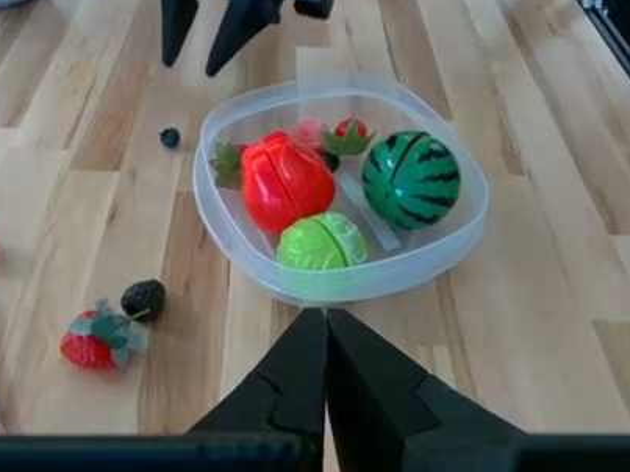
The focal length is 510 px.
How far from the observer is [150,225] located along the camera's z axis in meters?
0.341

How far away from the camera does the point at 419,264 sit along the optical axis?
294 mm

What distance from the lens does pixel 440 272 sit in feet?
1.094

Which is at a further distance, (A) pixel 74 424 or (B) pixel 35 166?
(B) pixel 35 166

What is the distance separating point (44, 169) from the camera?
1.201 feet

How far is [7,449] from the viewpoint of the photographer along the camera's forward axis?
0.107 feet

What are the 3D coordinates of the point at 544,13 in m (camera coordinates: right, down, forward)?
(0.251, -0.244, 0.570)

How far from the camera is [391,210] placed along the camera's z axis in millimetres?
316

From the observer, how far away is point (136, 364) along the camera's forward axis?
279 millimetres

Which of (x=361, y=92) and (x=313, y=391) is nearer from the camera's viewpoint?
(x=313, y=391)

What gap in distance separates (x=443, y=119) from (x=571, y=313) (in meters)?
0.193

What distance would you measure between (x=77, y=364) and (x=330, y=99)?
0.295 meters

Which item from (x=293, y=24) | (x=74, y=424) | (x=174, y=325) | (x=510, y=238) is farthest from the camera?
(x=293, y=24)

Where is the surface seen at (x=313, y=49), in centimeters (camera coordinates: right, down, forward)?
(-0.2, -18.1, 49.4)

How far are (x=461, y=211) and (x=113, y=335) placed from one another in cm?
24.4

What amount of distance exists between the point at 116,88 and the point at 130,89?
13 mm

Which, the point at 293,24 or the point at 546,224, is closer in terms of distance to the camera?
the point at 546,224

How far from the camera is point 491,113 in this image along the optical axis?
449 mm

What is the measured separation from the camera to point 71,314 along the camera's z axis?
294 millimetres

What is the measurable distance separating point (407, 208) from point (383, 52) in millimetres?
248

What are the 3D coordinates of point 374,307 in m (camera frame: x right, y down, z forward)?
(0.036, 0.044, 0.317)

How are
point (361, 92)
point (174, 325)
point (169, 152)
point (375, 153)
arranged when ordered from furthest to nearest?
point (361, 92), point (169, 152), point (375, 153), point (174, 325)

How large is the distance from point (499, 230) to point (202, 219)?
0.209m
